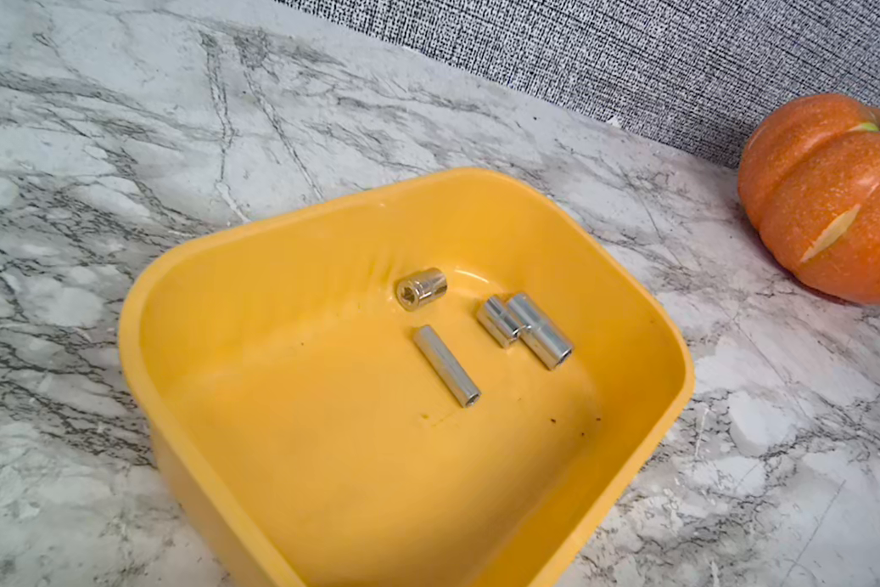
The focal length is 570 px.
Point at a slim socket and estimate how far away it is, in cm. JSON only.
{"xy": [429, 343], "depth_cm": 28.5}
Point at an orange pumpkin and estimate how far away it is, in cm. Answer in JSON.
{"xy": [865, 212], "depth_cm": 46.4}
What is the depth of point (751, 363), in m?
0.421
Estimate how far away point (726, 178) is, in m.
0.617
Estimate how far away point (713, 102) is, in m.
0.626
